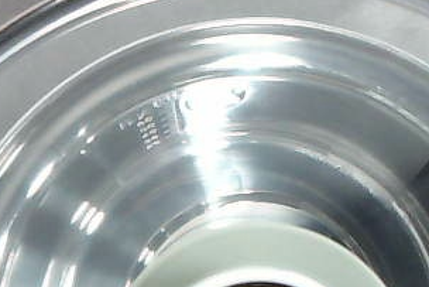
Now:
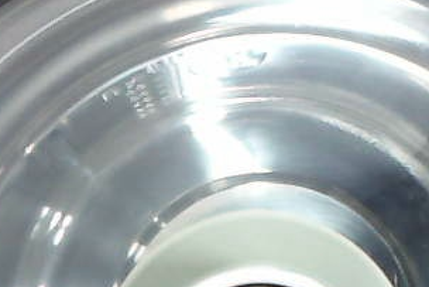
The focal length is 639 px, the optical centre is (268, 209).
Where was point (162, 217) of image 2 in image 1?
[166, 223]
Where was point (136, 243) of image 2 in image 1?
[146, 249]
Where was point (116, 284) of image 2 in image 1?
[128, 283]
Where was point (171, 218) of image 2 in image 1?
[173, 224]
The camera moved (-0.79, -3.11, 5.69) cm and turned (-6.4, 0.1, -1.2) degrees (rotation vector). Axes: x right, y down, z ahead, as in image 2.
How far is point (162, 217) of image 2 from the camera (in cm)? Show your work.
Same point in image 1: (166, 223)
Lens distortion: small
With the camera's turn undone = (166, 223) rotated by (6.4, -0.1, 1.2) degrees = (165, 149)
Disparity in y = 149 - 217 = -68 px
Pixels from centre = 149 - 209 = -60 px
Depth = (focal length · move down - pixels from centre · move ahead) / disparity = (639 · (-3.11) - (-60) · 5.69) / (-68) = (-1987.29 - (-341.4)) / (-68) = -1645.89 / (-68) = 24.2 cm
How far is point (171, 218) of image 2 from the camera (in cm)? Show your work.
Same point in image 1: (173, 224)
Lens distortion: small
With the camera's turn undone = (173, 224) rotated by (6.4, -0.1, 1.2) degrees = (172, 150)
Disparity in y = 150 - 218 = -68 px
Pixels from centre = 150 - 209 = -59 px
Depth = (focal length · move down - pixels from centre · move ahead) / disparity = (639 · (-3.11) - (-59) · 5.69) / (-68) = (-1987.29 - (-335.71)) / (-68) = -1651.58 / (-68) = 24.3 cm
